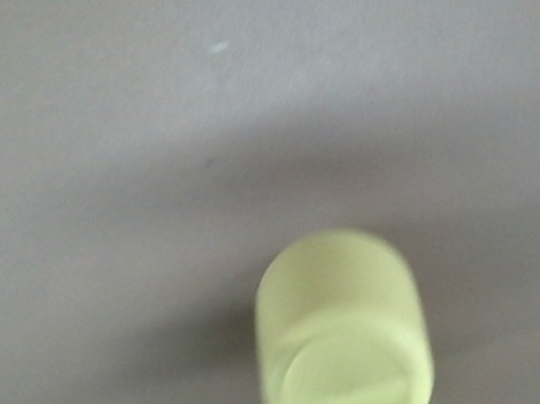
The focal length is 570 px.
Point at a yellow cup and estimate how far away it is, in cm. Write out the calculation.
Pixel: (343, 344)
Opposite edges: (259, 354), (426, 339)
Apparent size = sqrt((426 - 259)^2 + (354 - 339)^2) = 168 px
Physical size ≈ 5.7 cm
Depth = focal length * physical size / apparent size = 570 * 5.7 / 168 = 19.3 cm
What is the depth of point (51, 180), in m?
0.251
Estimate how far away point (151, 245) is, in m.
0.259
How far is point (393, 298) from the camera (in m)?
0.194
